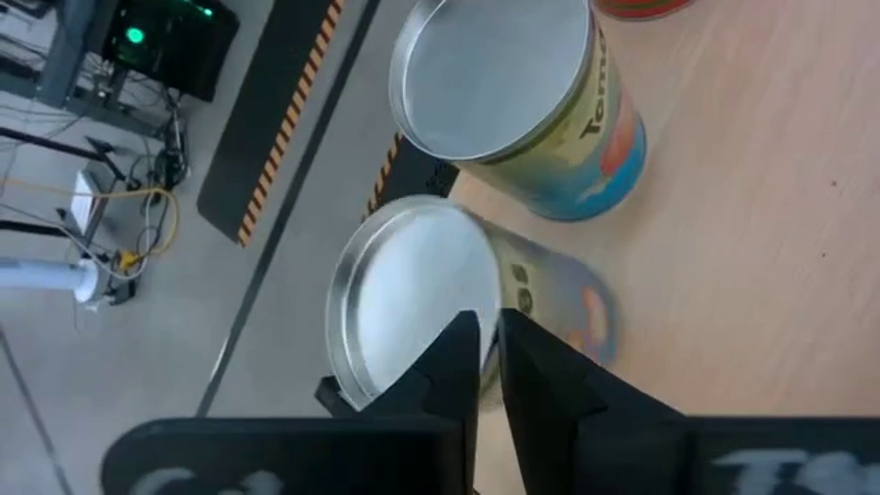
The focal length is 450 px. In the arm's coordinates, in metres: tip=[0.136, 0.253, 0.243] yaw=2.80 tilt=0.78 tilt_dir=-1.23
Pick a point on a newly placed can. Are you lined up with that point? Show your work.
Newly placed can: pixel (435, 263)
Spot straight below the gripper: (593, 339)
Gap right in the picture ≈ -0.016 m
Gap up in the picture ≈ 0.019 m
Picture right, in the arm's axes = (cos(yaw), sin(yaw)) = (cos(2.80), sin(2.80)) = (-0.942, 0.335)
Picture up, in the arm's axes = (-sin(yaw), cos(yaw)) = (-0.335, -0.942)
Move = gap right × picture right + gap up × picture up = -0.016 × (-0.942, 0.335) + 0.019 × (-0.335, -0.942) = (0.009, -0.023) m
New position = tip + move = (0.136, 0.253) + (0.009, -0.023) = (0.145, 0.230) m
Length of the move = √(0.009² + (-0.023)²) = 0.025 m
Lined up (within 0.02 m)? 0.025 ≥ 0.02, so no
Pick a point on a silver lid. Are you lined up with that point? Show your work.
Silver lid: pixel (490, 54)
Spot straight below the gripper: (593, 339)
Gap right in the picture ≈ -0.001 m
Gap up in the picture ≈ 0.083 m
Picture right, in the arm's axes = (cos(yaw), sin(yaw)) = (cos(2.80), sin(2.80)) = (-0.942, 0.335)
Picture up, in the arm's axes = (-sin(yaw), cos(yaw)) = (-0.335, -0.942)
Move = gap right × picture right + gap up × picture up = -0.001 × (-0.942, 0.335) + 0.083 × (-0.335, -0.942) = (-0.027, -0.079) m
New position = tip + move = (0.136, 0.253) + (-0.027, -0.079) = (0.109, 0.174) m
Length of the move = √((-0.027)² + (-0.079)²) = 0.083 m
Lined up (within 0.02 m)? 0.083 ≥ 0.02, so no
